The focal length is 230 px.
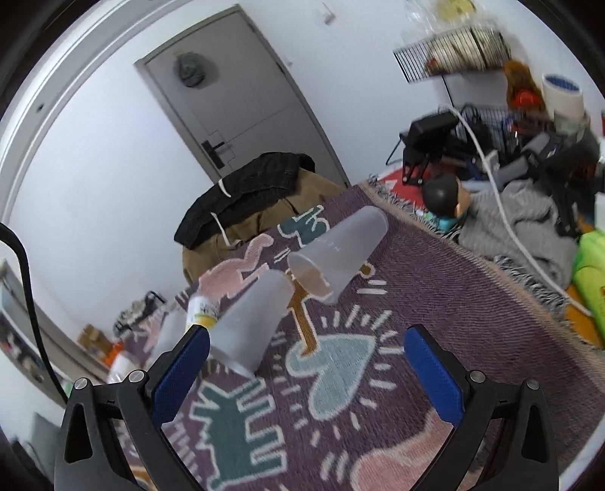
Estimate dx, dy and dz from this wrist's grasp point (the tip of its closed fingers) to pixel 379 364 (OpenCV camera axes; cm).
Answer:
(7.4, 7.0, 8.2)

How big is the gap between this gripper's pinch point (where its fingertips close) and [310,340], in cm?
16.5

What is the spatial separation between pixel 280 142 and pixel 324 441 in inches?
66.33

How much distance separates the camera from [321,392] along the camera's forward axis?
219 millimetres

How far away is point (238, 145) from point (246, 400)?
157.9cm

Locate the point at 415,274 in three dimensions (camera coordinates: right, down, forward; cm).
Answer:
(13.6, 1.8, 26.8)

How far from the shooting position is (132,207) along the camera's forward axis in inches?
53.85

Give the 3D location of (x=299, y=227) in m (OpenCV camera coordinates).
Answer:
(-0.014, -0.068, 0.479)

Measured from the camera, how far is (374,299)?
0.909 feet

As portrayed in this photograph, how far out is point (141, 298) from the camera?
5.277 feet

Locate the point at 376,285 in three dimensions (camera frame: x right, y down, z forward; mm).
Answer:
(91, 33, 293)

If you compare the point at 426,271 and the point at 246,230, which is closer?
the point at 426,271

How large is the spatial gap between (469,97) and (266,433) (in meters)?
0.809

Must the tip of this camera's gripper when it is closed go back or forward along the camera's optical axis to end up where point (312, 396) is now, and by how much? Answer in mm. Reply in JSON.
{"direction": "forward", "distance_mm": 91}

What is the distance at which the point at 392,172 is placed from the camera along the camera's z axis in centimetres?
51.4

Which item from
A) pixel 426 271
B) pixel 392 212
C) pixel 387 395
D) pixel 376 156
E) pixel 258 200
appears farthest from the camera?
pixel 376 156

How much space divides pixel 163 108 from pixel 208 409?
1.739m

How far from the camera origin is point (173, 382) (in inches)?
2.71

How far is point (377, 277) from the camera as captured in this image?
303mm

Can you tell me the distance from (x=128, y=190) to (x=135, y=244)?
17.38 inches

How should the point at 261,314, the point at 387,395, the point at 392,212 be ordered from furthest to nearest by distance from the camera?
1. the point at 392,212
2. the point at 261,314
3. the point at 387,395

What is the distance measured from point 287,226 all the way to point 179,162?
136.0 cm

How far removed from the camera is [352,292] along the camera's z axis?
30.5 centimetres

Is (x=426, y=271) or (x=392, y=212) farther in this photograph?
(x=392, y=212)

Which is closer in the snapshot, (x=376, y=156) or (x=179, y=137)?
(x=376, y=156)

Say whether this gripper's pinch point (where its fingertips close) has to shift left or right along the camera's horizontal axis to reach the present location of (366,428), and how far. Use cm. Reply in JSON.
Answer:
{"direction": "right", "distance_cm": 5.3}

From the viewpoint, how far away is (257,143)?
4.794 ft
